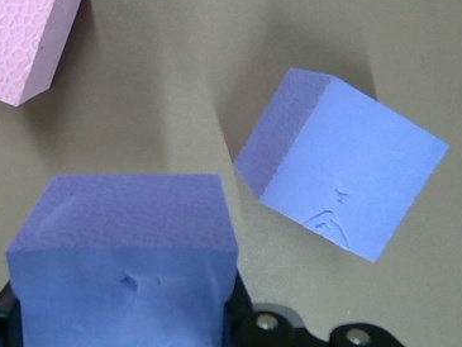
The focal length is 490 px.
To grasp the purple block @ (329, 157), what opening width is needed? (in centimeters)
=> Approx. 7.8 cm.
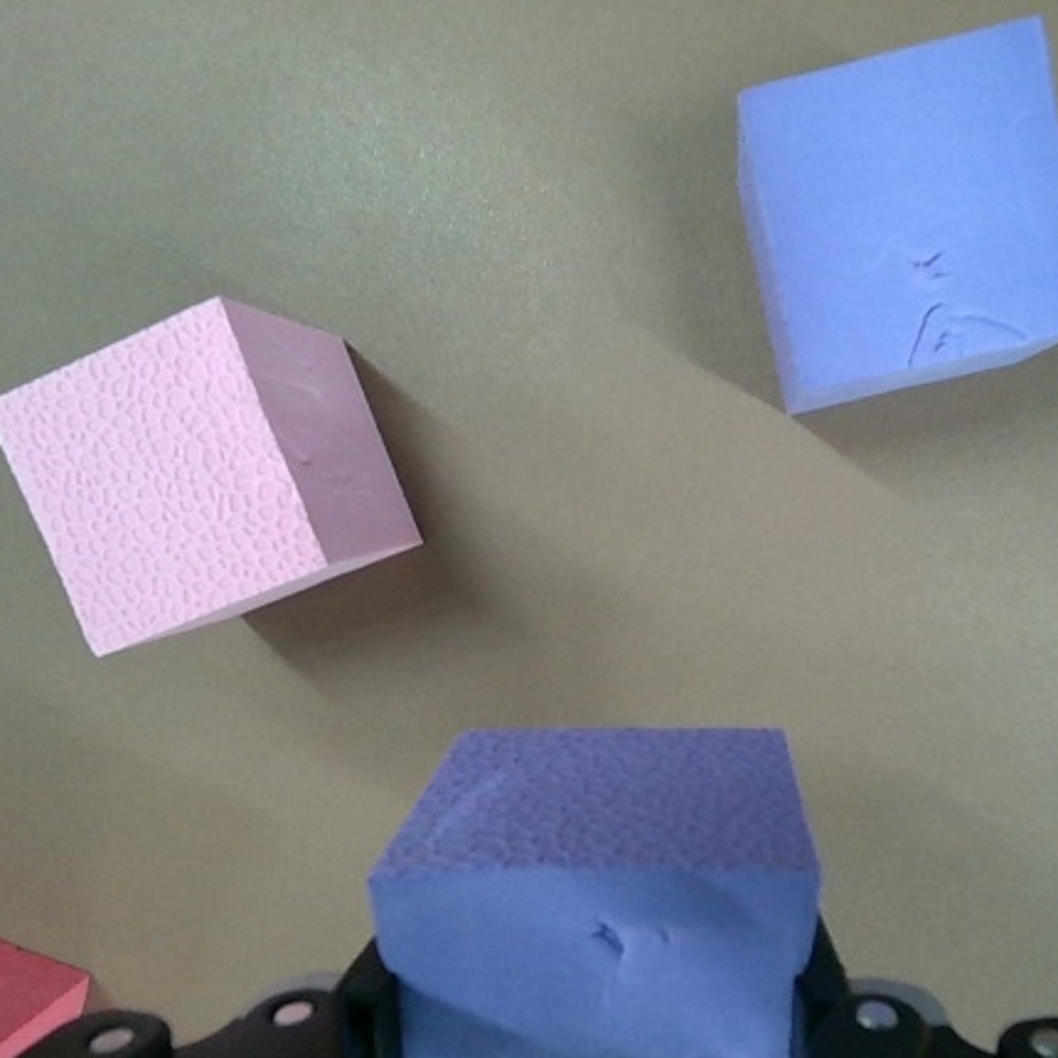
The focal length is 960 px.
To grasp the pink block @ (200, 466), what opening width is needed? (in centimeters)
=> Approx. 8.2 cm.
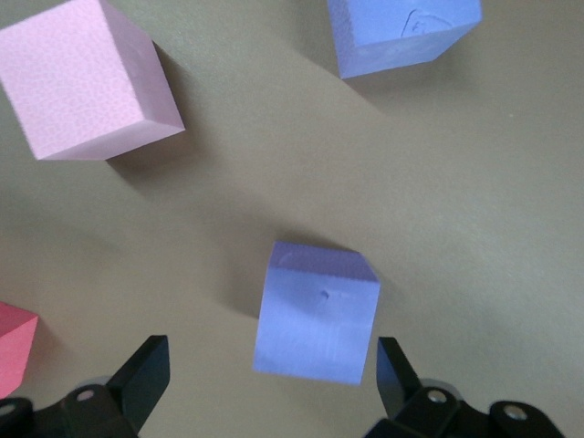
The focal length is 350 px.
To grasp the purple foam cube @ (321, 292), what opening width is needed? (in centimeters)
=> Approx. 5.8 cm.
